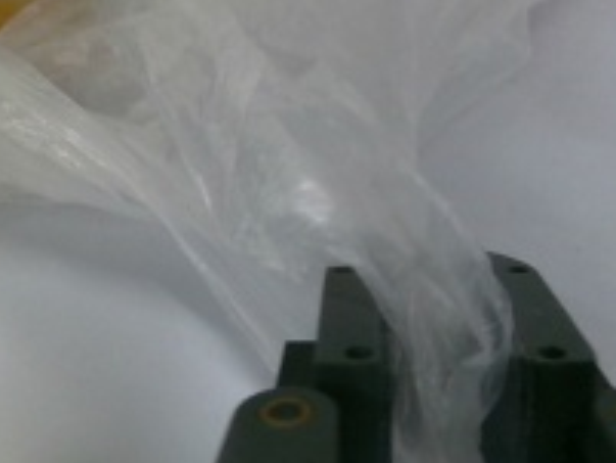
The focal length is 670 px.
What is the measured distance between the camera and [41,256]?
13.8cm

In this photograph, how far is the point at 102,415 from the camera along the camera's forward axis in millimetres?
108

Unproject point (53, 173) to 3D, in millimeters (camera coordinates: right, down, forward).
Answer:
(-52, -12, 144)

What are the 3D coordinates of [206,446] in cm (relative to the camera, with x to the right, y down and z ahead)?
(-1.5, 3.3, 10.1)

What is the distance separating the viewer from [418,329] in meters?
0.09

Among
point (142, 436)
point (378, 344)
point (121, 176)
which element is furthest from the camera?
point (121, 176)

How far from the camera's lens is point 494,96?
160 millimetres

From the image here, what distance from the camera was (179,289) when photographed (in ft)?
0.42

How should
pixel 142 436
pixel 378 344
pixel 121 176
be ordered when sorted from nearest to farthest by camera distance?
pixel 378 344 < pixel 142 436 < pixel 121 176

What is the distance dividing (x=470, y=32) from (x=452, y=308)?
0.316ft

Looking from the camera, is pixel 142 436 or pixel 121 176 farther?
pixel 121 176

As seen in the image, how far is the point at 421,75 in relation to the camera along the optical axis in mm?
154

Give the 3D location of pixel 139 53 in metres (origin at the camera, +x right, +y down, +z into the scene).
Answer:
(-0.039, -0.042, 0.165)

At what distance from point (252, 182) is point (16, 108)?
0.179ft

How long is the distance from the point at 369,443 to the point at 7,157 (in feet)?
0.35

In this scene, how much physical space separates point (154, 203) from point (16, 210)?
0.131ft

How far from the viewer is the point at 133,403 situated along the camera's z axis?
0.11 m

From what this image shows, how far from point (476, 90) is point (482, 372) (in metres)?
0.10

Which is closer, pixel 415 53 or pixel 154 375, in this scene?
pixel 154 375

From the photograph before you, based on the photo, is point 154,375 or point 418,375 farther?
point 154,375

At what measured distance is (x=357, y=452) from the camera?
0.07 m

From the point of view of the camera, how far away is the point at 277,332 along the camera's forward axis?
0.11 meters
